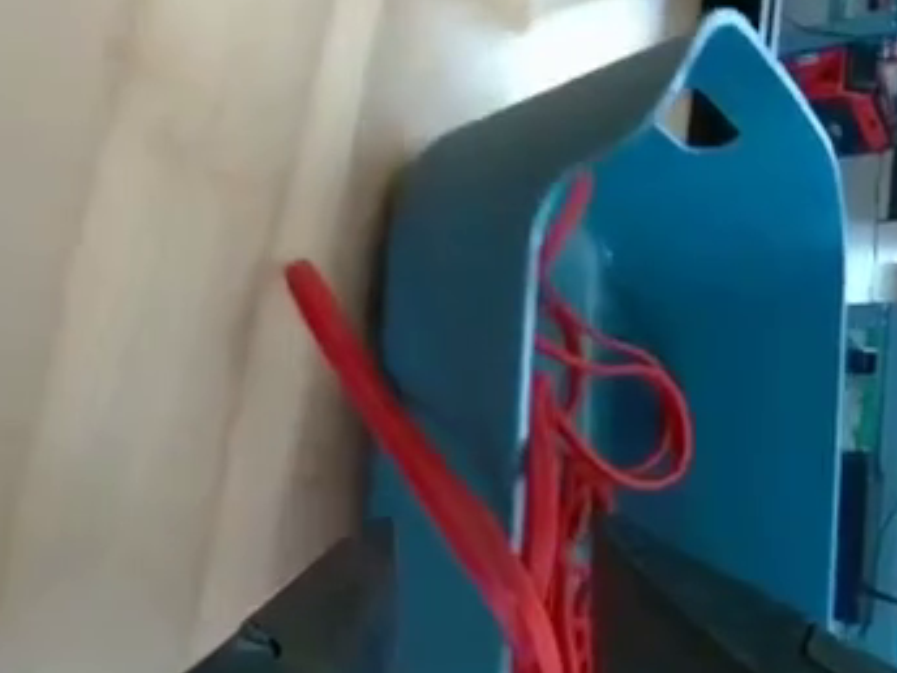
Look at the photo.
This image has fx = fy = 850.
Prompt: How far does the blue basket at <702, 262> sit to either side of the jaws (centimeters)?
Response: 6 cm right

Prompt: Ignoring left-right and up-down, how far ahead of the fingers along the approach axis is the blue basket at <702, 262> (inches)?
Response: 4 in

